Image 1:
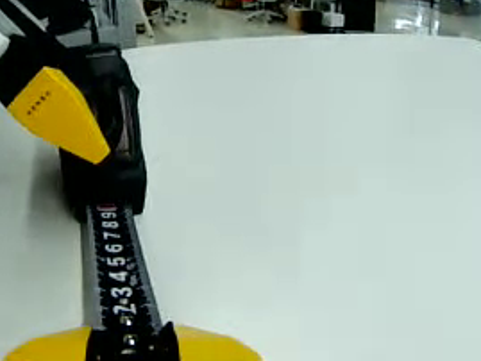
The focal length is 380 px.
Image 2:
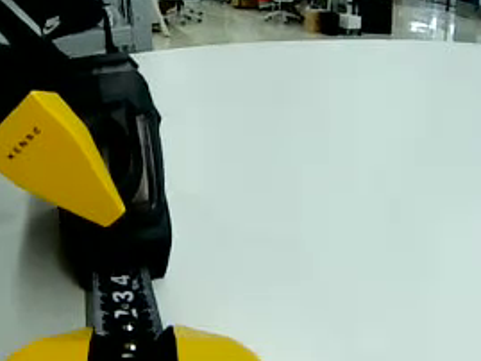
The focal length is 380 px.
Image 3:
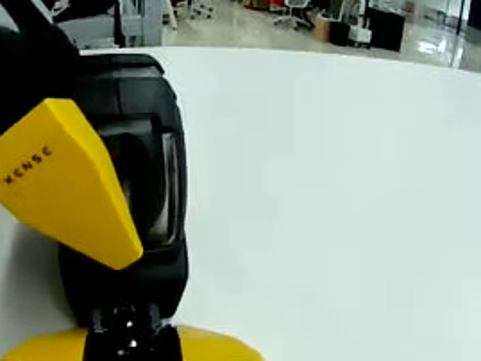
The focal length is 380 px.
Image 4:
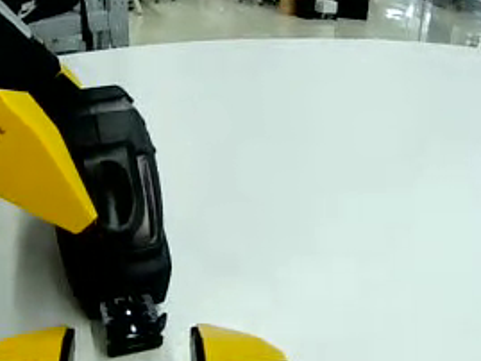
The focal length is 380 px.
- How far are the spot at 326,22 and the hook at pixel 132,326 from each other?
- About 443.9 cm apart.
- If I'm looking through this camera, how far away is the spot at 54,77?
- 17.5 cm from the camera.
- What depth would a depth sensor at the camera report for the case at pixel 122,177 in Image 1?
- Looks like 18.2 cm.
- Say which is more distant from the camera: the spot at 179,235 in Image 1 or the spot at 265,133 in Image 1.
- The spot at 265,133 in Image 1, it's more distant.
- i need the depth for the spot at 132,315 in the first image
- Depth: 12.5 cm.
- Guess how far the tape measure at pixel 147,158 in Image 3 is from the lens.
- Maybe 10.5 cm.
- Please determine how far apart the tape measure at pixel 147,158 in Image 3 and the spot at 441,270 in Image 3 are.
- Close to 16.6 cm.
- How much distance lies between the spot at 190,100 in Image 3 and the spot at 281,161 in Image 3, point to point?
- It comes to 11.2 cm.
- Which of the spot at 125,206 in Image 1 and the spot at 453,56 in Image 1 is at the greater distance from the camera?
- The spot at 453,56 in Image 1 is further away.
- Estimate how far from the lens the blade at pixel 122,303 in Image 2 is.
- Its depth is about 12.9 cm.
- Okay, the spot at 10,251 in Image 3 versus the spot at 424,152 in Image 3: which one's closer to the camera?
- The spot at 10,251 in Image 3 is closest.
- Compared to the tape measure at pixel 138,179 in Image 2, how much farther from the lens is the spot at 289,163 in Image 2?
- Depth difference is 11.3 cm.
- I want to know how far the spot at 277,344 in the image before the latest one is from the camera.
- Depth: 13.5 cm.
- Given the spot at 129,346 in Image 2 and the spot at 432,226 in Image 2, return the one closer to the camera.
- The spot at 129,346 in Image 2, I think.
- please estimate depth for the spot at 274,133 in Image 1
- Maybe 29.6 cm.
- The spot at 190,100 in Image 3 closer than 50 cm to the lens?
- yes
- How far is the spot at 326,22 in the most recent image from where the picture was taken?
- About 403.2 cm.
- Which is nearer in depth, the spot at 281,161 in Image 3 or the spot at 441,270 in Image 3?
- Should be the spot at 441,270 in Image 3.
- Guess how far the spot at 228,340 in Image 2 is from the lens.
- Roughly 9.8 cm.
